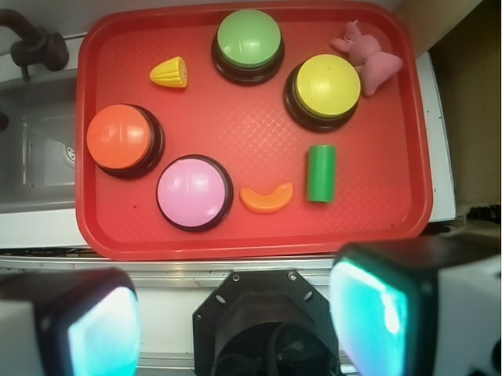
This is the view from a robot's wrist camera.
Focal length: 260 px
- Is the right half of the image free of the pink soft toy?
1: yes
2: no
- 2: no
- If this camera image were flipped horizontally once, which side of the yellow button at (326, 87) would the orange-topped button at (119, 137) be on: right or left?
1: right
2: left
- 1: right
- If the image were mirrored left to right before planning, on which side, right or left, would the orange-topped button at (119, 137) appear?
1: left
2: right
- 2: right
